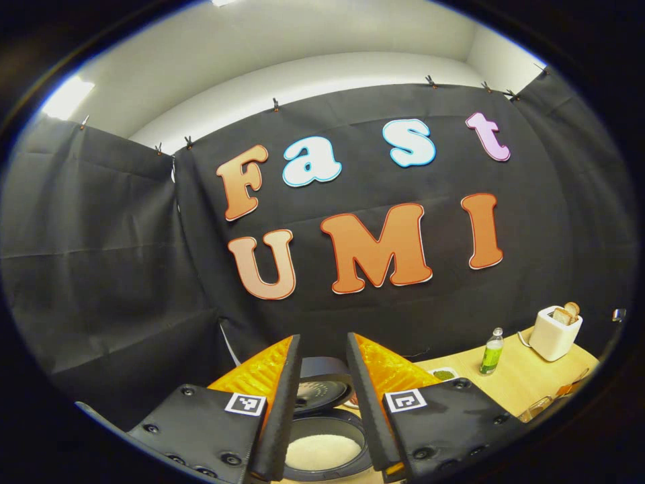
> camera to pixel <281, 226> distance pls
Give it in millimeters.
839 millimeters, roughly.
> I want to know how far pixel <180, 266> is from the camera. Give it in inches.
Depth: 34.7 inches.
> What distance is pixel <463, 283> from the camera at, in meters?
About 0.636 meters from the camera.
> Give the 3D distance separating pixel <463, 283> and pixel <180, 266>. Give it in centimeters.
Estimated: 122.7 centimeters.
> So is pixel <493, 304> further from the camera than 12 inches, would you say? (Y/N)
Y
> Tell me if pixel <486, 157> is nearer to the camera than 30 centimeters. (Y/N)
N
